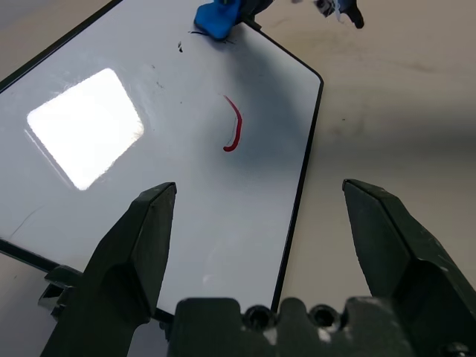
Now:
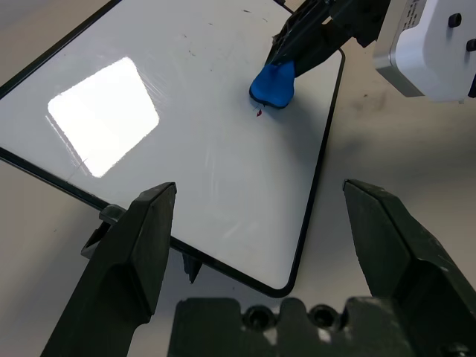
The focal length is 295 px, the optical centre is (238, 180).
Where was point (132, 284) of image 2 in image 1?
on the gripper
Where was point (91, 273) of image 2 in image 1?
on the gripper
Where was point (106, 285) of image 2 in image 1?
on the gripper
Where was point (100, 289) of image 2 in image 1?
on the gripper
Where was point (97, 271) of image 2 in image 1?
on the gripper
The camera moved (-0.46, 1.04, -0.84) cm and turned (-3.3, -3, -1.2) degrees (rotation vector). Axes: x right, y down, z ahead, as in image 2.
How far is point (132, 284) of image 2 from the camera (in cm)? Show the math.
Same point in image 1: it moves with the camera, so can't triangulate
Estimated depth: about 7.4 cm
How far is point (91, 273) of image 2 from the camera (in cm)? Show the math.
Same point in image 1: it moves with the camera, so can't triangulate
Estimated depth: about 6.7 cm
